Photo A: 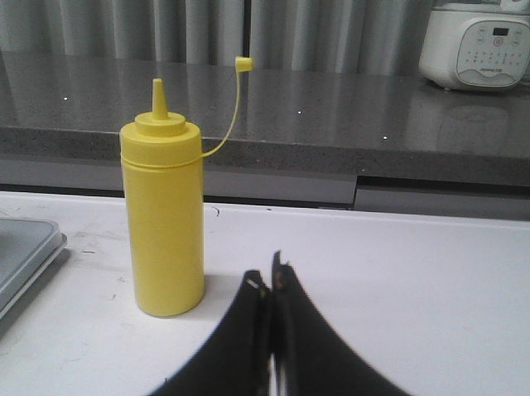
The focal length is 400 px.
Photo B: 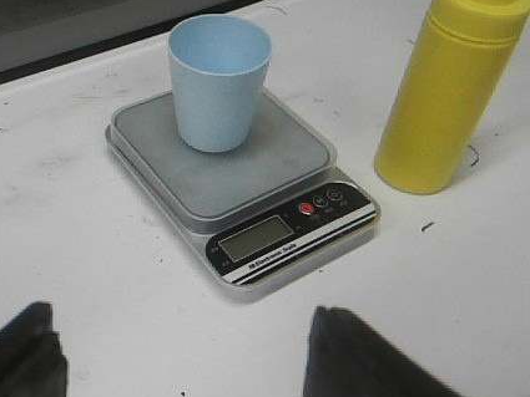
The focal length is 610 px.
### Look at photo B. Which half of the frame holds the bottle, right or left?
right

